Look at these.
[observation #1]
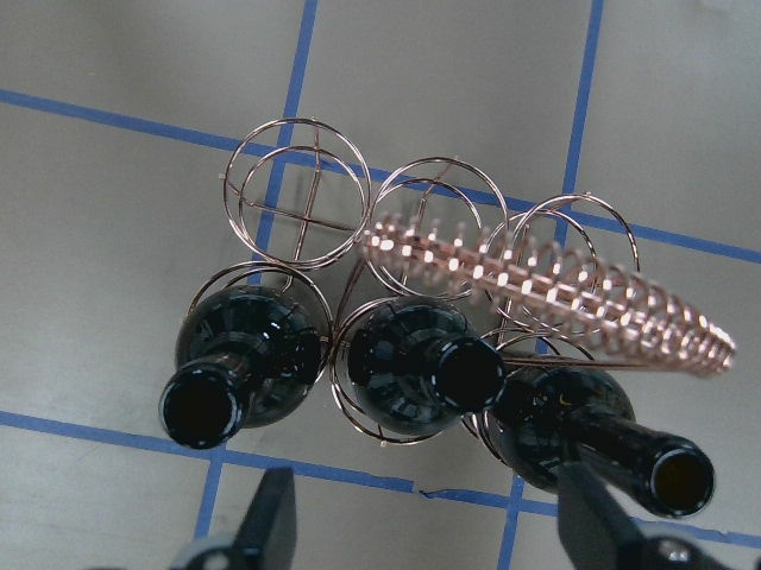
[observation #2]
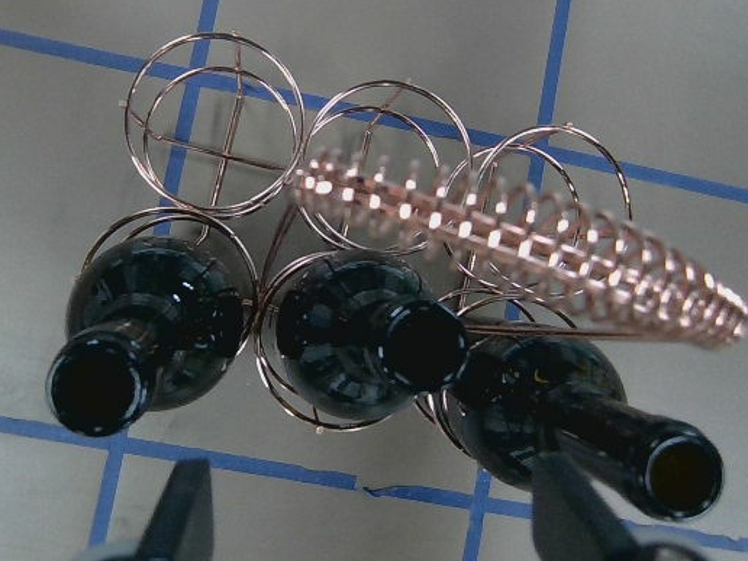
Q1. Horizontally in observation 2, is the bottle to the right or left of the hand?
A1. Left

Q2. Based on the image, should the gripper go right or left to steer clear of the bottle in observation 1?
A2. Right

